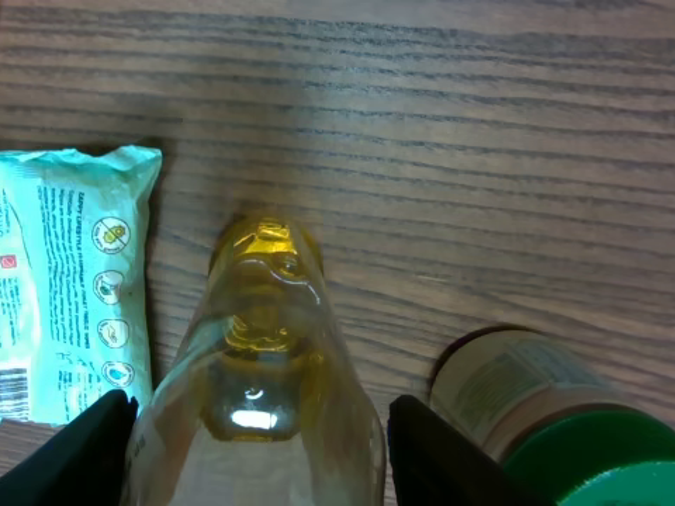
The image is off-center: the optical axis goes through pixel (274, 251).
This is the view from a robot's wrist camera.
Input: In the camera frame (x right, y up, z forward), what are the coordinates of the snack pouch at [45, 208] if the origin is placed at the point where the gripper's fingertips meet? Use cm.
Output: (-7.9, 4.9, 6.2)
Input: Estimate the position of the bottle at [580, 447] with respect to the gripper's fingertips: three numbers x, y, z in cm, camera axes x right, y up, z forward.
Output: (8.6, -2.1, 3.2)
